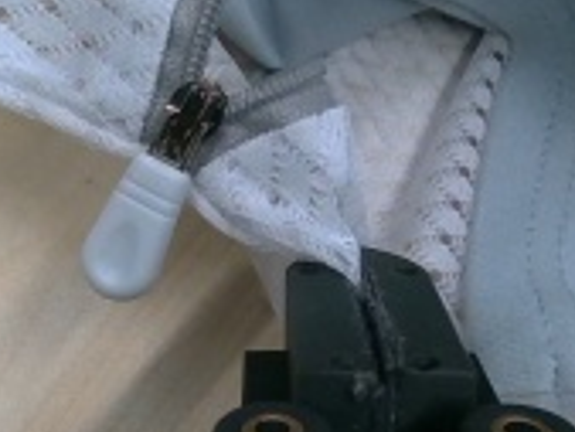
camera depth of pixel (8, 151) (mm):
134
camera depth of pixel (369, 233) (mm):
103
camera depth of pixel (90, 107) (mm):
86
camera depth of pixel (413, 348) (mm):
75
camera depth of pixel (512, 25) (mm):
125
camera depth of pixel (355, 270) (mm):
89
